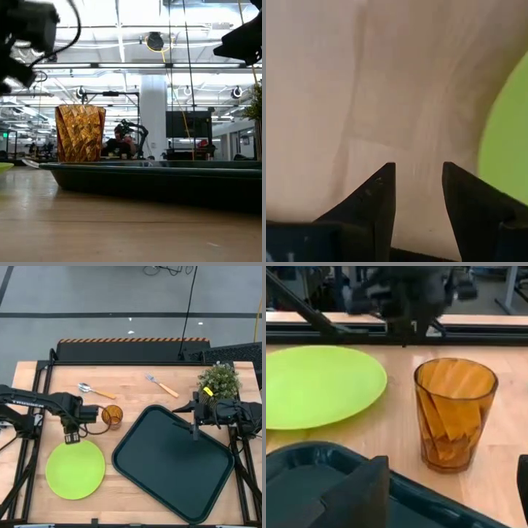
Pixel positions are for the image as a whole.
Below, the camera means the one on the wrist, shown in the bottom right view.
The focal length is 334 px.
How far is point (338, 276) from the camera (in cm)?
260.7
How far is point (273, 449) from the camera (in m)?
0.404
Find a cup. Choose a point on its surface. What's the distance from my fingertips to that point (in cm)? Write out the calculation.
Where the fingertips would meet: pixel (452, 467), depth ≈ 10.9 cm
Cup: pixel (456, 414), depth ≈ 32.4 cm
Ahead = object depth − fingertip depth = 32.4 − 10.9 = 21.5 cm
Right of the fingertips ≈ 2.4 cm
Down from the fingertips ≈ -1.4 cm
Total distance = √(ahead² + right² + down²) = √(21.5² + 2.4² + (-1.4)²) = 21.7 cm
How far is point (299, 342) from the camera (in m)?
0.645
